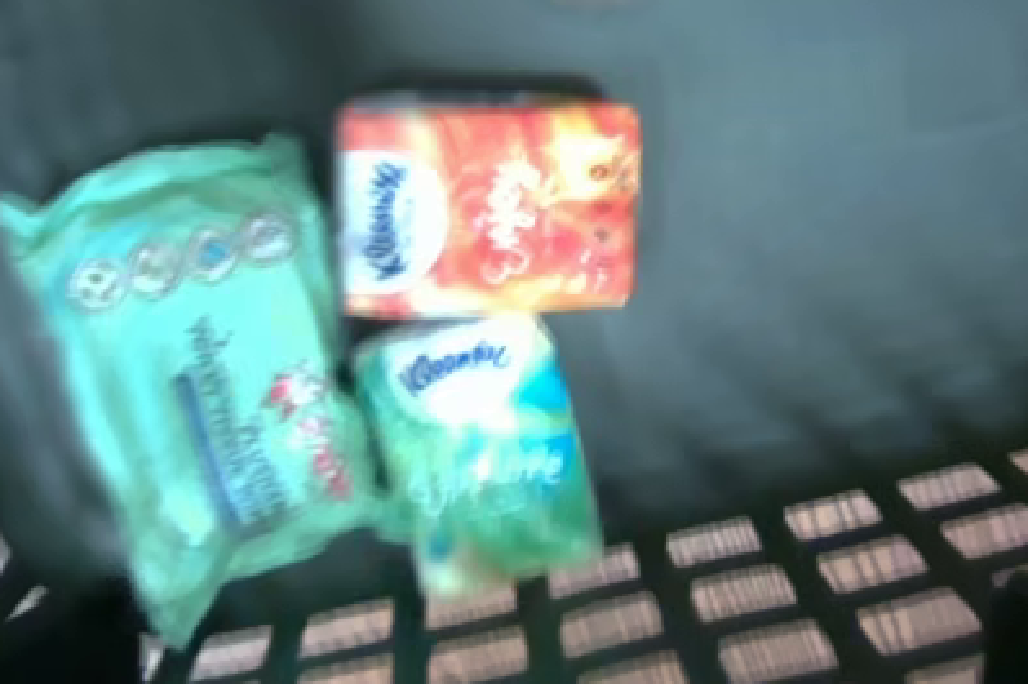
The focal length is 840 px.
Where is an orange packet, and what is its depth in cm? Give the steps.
Location: (486, 192)
Edges: (338, 212), (635, 208)
Span in pixels = sqrt((635 - 338)^2 + (212 - 208)^2) = 297 px
Physical span ≈ 7.7 cm
Depth = focal length * physical span / span in pixels = 840 * 7.7 / 297 = 21.8 cm
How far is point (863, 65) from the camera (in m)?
0.242
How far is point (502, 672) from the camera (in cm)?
21.7
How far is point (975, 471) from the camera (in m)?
0.255
